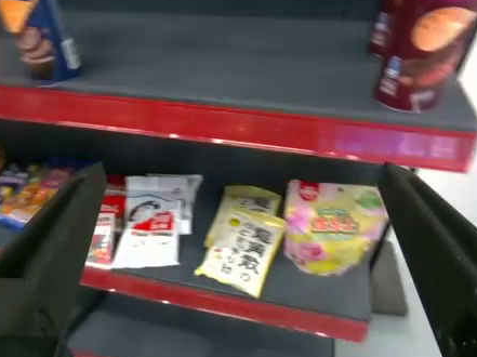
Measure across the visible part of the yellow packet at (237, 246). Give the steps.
Real size ≈ 11.6 cm
Edge pixels: (219, 239), (271, 259)
Size in pixels = √((271 − 219)² + (259 − 239)²) = 56 px
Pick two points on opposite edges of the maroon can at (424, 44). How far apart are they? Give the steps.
Real size ≈ 6.4 cm
Edge pixels: (393, 34), (461, 57)
Size in pixels = √((461 − 393)² + (57 − 34)²) = 72 px
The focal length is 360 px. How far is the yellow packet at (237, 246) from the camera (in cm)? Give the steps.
Distance from the camera = focal length × real size ÷ size in pixels = 360 × 11.6 ÷ 56 = 74.6 cm
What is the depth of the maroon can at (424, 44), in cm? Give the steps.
Distance from the camera = focal length × real size ÷ size in pixels = 360 × 6.4 ÷ 72 = 32.0 cm
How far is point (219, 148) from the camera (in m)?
0.838
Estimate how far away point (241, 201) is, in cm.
82.7
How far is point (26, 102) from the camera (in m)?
0.439
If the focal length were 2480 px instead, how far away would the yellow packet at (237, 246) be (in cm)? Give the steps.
Distance from the camera = focal length × real size ÷ size in pixels = 2480 × 11.6 ÷ 56 = 513.7 cm
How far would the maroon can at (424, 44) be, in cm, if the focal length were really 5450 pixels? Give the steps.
Distance from the camera = focal length × real size ÷ size in pixels = 5450 × 6.4 ÷ 72 = 484.4 cm
